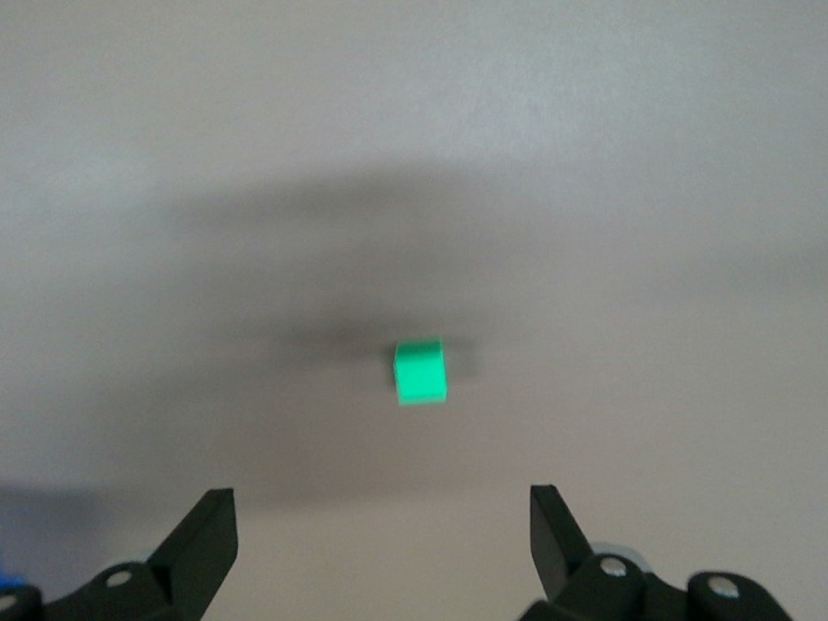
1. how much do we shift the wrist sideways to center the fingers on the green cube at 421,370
Right: 1.6 cm
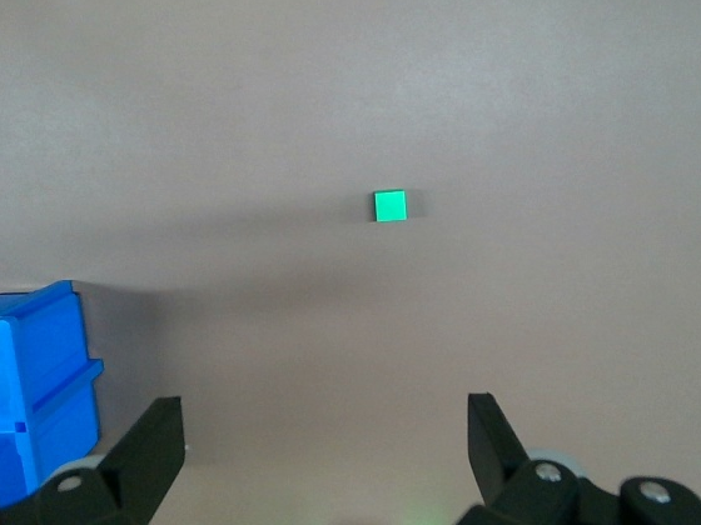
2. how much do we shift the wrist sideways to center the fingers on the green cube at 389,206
Right: 5.3 cm
